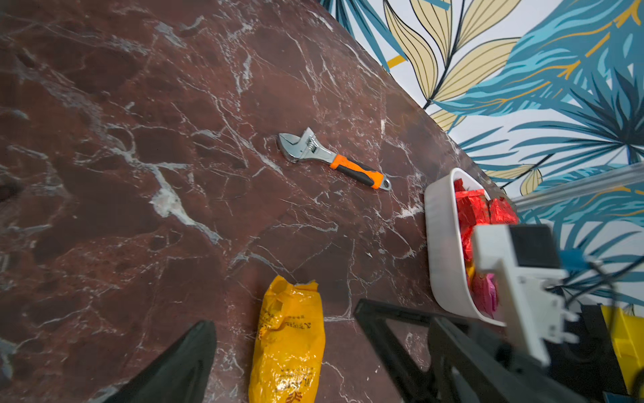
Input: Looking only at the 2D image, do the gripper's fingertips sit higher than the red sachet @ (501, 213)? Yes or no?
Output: No.
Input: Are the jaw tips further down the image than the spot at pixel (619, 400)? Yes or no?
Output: No.
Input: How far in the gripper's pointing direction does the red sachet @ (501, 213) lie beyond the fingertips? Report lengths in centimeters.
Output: Roughly 27.5 cm.
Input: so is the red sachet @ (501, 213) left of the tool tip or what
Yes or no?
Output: No.
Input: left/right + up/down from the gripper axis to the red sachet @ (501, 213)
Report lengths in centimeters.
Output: Right: 31.3 cm; down: 10.7 cm.
